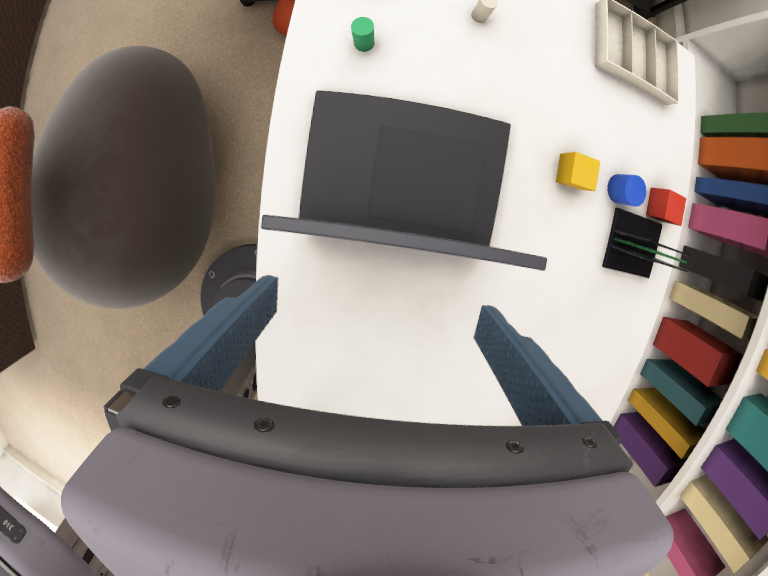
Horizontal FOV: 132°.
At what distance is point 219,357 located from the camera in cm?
11.9

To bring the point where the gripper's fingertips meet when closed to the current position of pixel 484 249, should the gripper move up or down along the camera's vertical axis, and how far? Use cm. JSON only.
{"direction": "up", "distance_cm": 4.4}

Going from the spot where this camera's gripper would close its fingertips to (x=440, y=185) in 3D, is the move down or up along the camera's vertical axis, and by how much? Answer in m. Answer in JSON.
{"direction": "up", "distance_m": 0.144}

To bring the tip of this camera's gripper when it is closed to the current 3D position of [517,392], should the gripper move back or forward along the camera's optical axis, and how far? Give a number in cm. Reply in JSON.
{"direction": "back", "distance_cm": 6.7}

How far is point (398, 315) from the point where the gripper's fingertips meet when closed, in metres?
0.277

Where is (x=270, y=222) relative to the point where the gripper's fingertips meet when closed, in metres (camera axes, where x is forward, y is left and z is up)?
(0.041, 0.086, 0.064)

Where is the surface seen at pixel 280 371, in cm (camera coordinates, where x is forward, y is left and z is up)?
(51.0, 16.7, -13.4)

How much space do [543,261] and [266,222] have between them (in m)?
0.231

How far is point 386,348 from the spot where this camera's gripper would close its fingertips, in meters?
0.301

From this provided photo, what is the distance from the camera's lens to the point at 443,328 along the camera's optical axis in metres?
0.490

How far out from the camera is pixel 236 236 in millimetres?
1155

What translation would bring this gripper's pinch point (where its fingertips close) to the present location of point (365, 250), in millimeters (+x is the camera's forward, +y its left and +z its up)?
(245, 22, 64)

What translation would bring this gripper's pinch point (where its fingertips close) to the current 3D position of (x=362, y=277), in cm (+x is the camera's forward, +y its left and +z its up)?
(25.6, 2.7, 2.8)

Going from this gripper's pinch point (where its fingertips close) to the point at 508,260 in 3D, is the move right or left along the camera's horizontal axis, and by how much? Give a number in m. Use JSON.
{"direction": "right", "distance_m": 0.105}

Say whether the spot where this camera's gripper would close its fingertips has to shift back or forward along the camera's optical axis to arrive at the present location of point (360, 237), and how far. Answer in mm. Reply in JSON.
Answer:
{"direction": "forward", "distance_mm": 46}

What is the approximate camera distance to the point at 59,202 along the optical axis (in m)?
0.503

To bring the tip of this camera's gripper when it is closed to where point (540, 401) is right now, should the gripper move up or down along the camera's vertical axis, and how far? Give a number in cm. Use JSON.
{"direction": "down", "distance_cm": 3.2}

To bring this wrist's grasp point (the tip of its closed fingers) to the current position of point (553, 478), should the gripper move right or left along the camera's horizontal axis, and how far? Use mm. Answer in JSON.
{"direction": "right", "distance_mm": 42}
